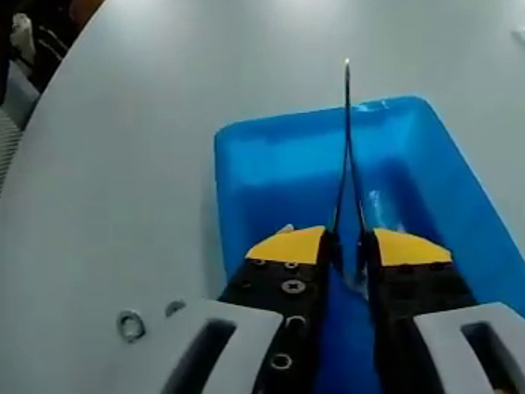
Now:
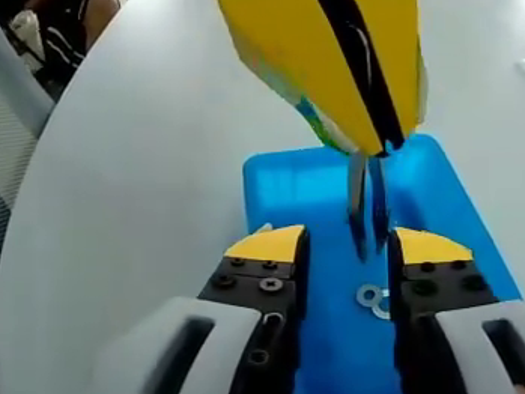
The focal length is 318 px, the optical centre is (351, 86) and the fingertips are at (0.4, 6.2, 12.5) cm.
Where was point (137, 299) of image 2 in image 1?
[118, 278]
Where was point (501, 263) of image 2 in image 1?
[505, 234]
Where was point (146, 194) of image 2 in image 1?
[127, 170]
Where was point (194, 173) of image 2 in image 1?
[177, 148]
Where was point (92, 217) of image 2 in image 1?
[76, 197]
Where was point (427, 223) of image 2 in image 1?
[420, 191]
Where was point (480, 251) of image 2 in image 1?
[479, 224]
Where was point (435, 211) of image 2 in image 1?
[429, 178]
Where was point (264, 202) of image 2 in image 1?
[237, 171]
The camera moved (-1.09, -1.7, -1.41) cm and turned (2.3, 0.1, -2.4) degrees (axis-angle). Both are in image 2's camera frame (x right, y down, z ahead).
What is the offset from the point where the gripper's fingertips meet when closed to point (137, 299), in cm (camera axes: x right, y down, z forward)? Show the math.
In image 1: (118, 278)
Lens distortion: too large to triangulate
Estimated depth ≈ 12.7 cm
Right of the camera ≈ -13.0 cm
Down from the camera ≈ 12.9 cm
Offset = (right, down, depth) − fingertips = (-13.0, 12.9, 12.7) − (0.4, 6.2, 12.5) = (-13.4, 6.7, 0.2) cm
Between the fingers? no
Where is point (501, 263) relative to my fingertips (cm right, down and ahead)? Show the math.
In image 1: (505, 234)
Lens distortion: too large to triangulate
Estimated depth ≈ 13.2 cm
Right of the camera ≈ 7.7 cm
Down from the camera ≈ 9.1 cm
Offset = (right, down, depth) − fingertips = (7.7, 9.1, 13.2) − (0.4, 6.2, 12.5) = (7.3, 2.9, 0.7) cm
Between the fingers? no
